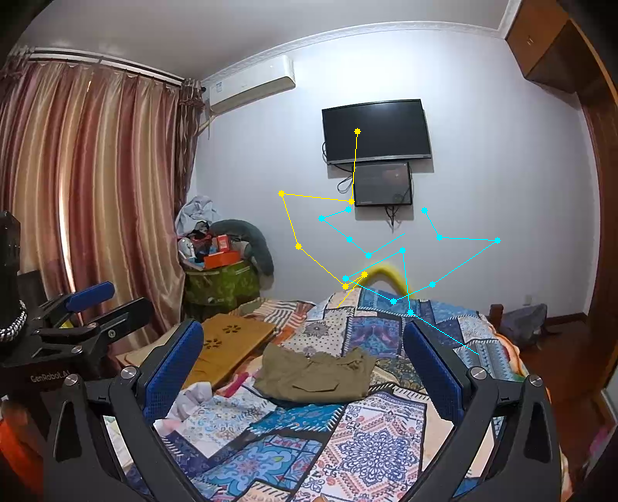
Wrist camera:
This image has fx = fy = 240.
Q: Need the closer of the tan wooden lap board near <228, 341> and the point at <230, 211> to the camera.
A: The tan wooden lap board near <228, 341>.
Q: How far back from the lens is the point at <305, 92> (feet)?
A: 5.2 ft.
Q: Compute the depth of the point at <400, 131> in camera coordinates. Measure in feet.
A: 4.4 ft.
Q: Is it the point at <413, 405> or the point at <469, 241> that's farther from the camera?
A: The point at <469, 241>.
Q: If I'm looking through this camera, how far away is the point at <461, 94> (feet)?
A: 3.7 ft.
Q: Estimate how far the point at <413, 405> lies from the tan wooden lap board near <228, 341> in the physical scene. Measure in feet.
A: 2.3 ft.
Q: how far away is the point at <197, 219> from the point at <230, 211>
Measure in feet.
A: 1.1 ft.
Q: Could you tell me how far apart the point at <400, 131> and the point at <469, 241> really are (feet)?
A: 2.9 ft.
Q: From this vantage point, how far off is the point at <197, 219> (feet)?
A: 6.6 ft.
